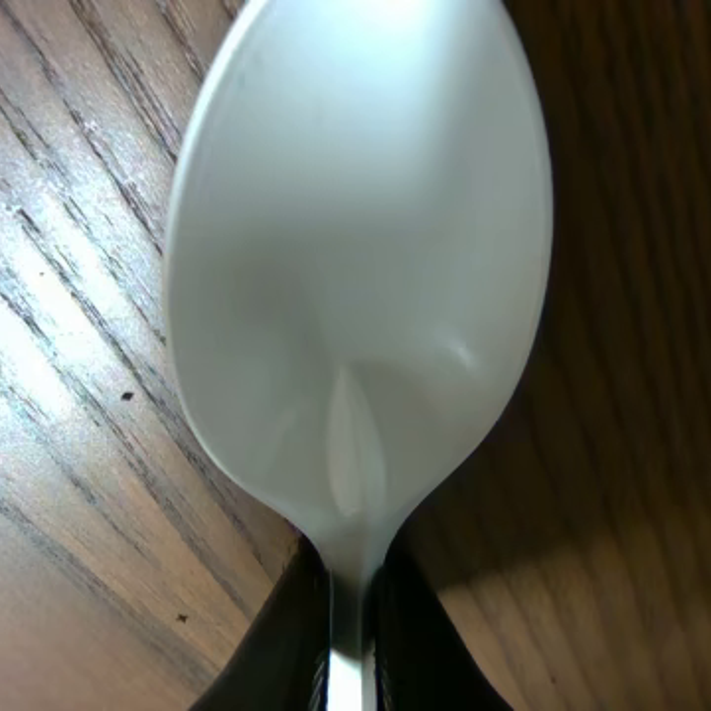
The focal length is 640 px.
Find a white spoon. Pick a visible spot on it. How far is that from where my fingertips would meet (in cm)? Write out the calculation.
Where the fingertips would meet: pixel (337, 583), depth ≈ 9.5 cm
White spoon: pixel (360, 210), depth ≈ 6.8 cm
Forward = object depth - fingertip depth = 6.8 - 9.5 = -2.7 cm
Right of the fingertips ≈ 0.3 cm
Down from the fingertips ≈ -4.9 cm
Distance = √(forward² + right² + down²) = √((-2.7)² + 0.3² + (-4.9)²) = 5.6 cm
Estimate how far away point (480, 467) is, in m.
0.087
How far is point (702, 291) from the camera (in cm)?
7.5
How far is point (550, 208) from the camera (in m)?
0.069
